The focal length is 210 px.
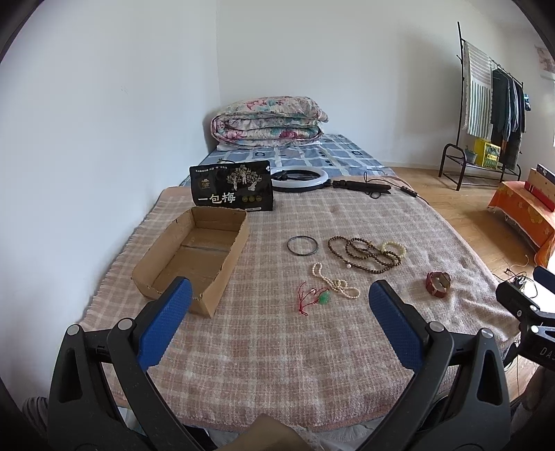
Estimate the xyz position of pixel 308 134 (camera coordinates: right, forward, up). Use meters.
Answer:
(0.198, 1.301, 0.544)

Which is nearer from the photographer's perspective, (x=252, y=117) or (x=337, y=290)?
(x=337, y=290)

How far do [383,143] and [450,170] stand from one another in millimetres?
945

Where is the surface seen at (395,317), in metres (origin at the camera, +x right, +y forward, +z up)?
(0.052, 0.077, -0.044)

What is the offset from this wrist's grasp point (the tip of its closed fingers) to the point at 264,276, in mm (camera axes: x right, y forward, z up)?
(-27, 276, -78)

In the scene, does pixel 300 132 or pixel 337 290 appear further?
pixel 300 132

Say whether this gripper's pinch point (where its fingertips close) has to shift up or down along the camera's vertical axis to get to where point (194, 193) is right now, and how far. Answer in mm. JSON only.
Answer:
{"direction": "up", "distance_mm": 108}

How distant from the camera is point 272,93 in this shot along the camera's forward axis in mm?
1541

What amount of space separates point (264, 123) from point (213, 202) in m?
0.86

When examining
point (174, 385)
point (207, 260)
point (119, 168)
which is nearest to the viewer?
point (174, 385)

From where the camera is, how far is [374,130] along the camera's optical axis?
67.20 inches

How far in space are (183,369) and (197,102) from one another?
127.9cm

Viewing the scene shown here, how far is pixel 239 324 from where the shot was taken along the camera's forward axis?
31.8 centimetres

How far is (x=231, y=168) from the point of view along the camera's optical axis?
22.21 inches

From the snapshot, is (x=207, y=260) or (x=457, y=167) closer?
(x=207, y=260)

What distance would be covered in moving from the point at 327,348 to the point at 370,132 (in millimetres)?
1911

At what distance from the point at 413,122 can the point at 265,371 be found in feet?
7.39

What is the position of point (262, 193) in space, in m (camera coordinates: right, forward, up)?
(-0.043, 0.592, 0.070)

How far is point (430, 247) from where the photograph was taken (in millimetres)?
437

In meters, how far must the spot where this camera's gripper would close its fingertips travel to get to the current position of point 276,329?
0.23

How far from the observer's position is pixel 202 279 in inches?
15.40

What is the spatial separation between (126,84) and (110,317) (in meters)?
0.64

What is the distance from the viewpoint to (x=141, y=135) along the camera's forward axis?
576 millimetres

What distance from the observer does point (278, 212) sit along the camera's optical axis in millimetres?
609

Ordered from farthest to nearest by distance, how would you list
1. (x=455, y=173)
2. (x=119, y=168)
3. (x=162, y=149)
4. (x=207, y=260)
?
1. (x=455, y=173)
2. (x=162, y=149)
3. (x=119, y=168)
4. (x=207, y=260)

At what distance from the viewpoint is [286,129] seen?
50.60 inches

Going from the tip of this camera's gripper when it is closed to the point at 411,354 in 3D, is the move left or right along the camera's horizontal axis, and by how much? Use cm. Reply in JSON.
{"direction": "right", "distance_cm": 5.3}
